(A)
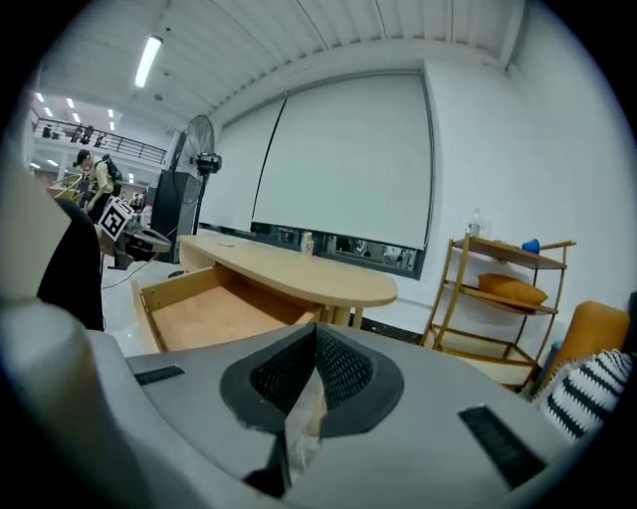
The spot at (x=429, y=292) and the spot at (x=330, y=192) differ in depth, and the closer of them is the spot at (x=429, y=292).
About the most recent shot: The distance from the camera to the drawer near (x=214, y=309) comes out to 30 cm.
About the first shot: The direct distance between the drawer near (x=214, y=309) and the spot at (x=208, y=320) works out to 4 cm.
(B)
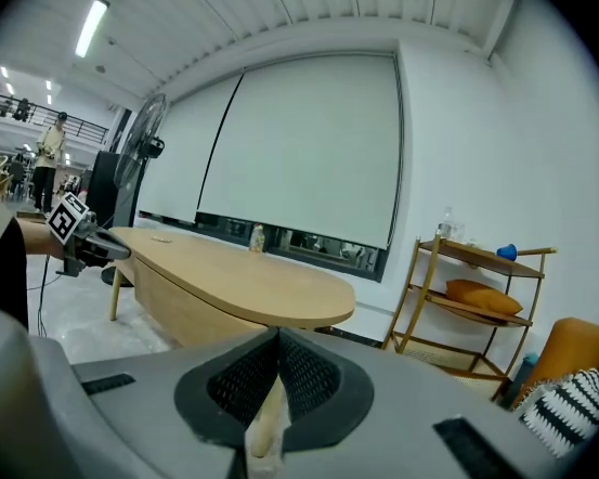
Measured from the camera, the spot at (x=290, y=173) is 124 cm away.
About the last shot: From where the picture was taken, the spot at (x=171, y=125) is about 187 cm away.
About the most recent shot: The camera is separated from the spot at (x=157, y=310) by 25 cm.
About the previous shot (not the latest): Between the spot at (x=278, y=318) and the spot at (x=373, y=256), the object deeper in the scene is the spot at (x=373, y=256).
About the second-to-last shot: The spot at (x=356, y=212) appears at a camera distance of 117 cm.
